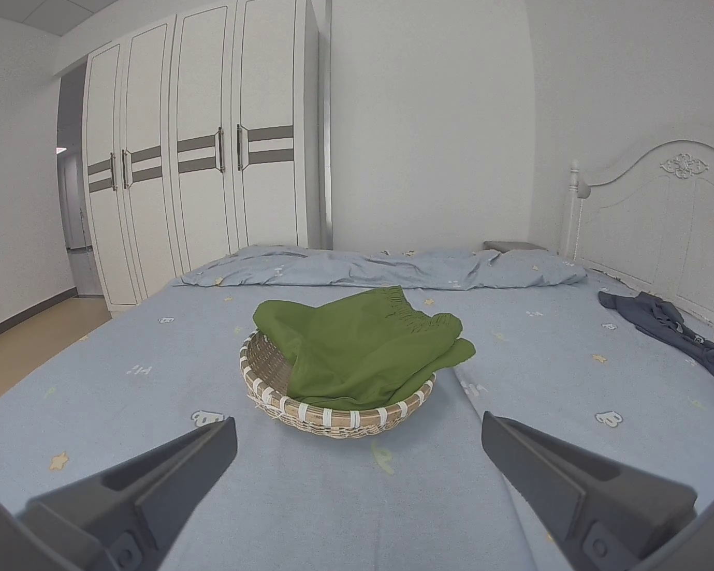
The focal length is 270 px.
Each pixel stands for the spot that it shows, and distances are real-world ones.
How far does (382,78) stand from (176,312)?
1885 mm

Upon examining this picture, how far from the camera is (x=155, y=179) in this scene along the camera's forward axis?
4.233 feet

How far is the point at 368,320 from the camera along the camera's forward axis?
40.6 cm

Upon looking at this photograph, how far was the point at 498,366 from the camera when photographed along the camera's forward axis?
17.75 inches

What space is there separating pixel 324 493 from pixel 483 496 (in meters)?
0.17

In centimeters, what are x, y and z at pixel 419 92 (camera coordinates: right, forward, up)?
(43.2, 160.6, 134.4)

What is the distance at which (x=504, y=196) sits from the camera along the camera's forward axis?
1.81 metres

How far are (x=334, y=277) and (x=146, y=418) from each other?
684mm

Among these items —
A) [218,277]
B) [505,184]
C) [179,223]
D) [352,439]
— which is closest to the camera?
[352,439]

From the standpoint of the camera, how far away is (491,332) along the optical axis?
0.58m

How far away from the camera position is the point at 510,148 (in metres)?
1.71

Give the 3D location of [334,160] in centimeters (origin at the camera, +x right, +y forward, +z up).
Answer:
(-15.7, 175.9, 86.4)

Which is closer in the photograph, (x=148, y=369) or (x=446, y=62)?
(x=148, y=369)

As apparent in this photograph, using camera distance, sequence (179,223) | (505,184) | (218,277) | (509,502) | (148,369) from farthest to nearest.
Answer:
(505,184)
(179,223)
(218,277)
(148,369)
(509,502)

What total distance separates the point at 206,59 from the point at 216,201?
2.705 feet

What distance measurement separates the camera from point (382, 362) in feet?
1.04

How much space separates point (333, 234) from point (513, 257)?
4.053ft

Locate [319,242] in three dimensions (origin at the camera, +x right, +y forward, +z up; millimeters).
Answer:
(-253, 1809, 297)

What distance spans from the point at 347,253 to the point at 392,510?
0.92 m

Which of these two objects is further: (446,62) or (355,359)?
(446,62)

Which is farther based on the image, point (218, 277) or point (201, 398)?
point (218, 277)

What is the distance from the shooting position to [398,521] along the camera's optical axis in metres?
0.21

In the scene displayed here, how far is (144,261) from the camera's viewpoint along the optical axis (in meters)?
1.45
